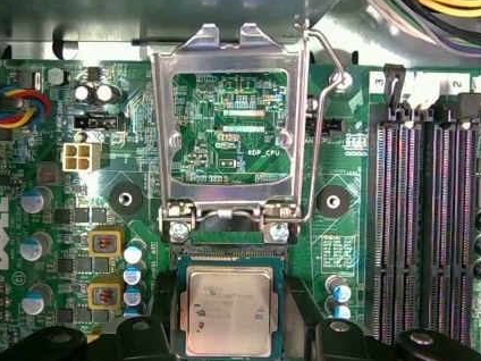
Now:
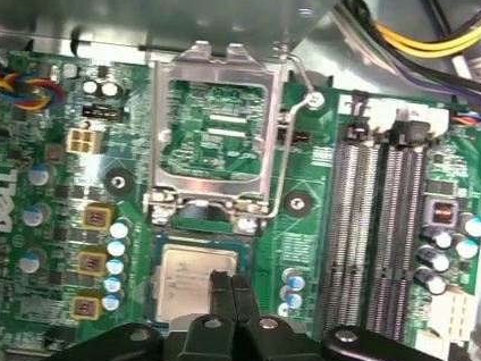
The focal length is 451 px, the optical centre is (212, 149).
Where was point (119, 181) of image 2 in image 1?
[127, 197]
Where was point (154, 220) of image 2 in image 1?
[172, 238]
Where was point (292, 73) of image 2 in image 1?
[311, 53]
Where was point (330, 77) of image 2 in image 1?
[354, 53]
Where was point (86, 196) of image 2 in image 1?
[91, 219]
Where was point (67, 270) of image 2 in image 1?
[78, 306]
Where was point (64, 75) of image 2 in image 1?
[49, 82]
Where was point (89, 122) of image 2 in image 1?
[84, 133]
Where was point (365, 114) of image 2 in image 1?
[403, 90]
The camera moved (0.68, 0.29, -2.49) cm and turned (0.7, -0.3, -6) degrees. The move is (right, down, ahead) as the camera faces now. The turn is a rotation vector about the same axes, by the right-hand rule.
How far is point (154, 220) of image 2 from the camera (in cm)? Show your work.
In image 1: (172, 238)
Lens distortion: small
Corrected for the turn = (172, 238) rotated by (-0.7, 0.3, 6) degrees = (165, 239)
Disparity in y = 239 - 220 = 19 px
Pixels from centre = 239 - 149 = 90 px
Depth = (focal length * move down - pixels from centre * move ahead) / disparity = (451 * 0.29 - 90 * (-2.49)) / 19 = (130.79 - (-224.1)) / 19 = 354.89 / 19 = 18.7 cm
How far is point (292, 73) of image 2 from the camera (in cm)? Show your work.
In image 1: (311, 53)
Lens distortion: small
Corrected for the turn = (311, 53) rotated by (-0.7, 0.3, 6) degrees = (322, 70)
Disparity in x = 322 - 292 = 30 px
Pixels from centre = 322 - 212 = 110 px
Depth = (focal length * move right - pixels from centre * move ahead) / disparity = (451 * 0.68 - 110 * (-2.49)) / 30 = (306.68 - (-273.9)) / 30 = 580.58 / 30 = 19.4 cm
